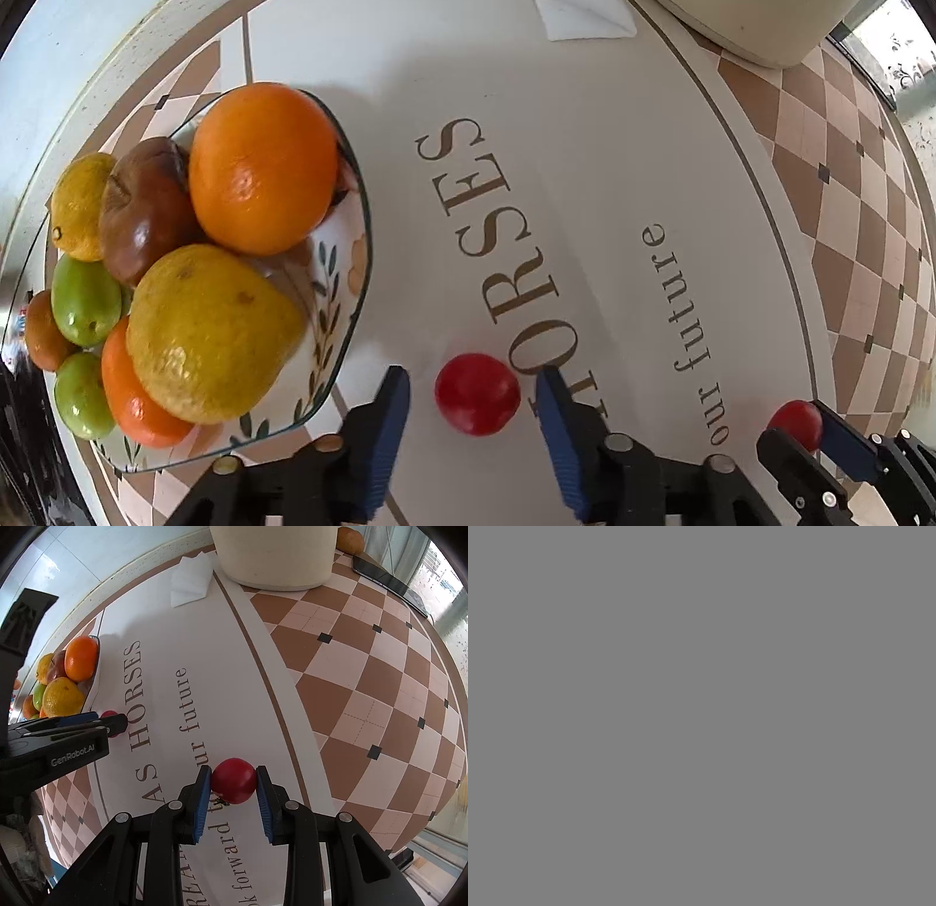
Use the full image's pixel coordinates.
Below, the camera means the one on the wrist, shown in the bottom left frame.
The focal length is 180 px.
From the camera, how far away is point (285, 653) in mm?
151

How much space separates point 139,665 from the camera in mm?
181

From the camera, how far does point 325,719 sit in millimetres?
135

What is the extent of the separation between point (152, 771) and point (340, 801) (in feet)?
0.561

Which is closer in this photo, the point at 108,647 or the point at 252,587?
the point at 252,587

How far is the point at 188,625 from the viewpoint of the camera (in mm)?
177

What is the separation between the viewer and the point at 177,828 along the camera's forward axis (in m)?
0.064

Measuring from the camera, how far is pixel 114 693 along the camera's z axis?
7.18 inches

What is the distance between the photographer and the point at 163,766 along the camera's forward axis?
0.508 ft

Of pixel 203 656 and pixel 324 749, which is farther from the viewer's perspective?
pixel 203 656

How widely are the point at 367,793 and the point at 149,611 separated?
1.086ft

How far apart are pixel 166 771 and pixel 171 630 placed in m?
0.154

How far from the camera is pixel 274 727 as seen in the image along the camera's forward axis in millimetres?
142

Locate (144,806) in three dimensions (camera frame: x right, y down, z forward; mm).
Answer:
(-89, 81, 152)

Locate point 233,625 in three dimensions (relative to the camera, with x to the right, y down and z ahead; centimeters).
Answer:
(0.0, -10.1, 16.6)

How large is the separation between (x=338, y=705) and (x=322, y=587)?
0.518ft

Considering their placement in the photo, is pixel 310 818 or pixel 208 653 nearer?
pixel 310 818
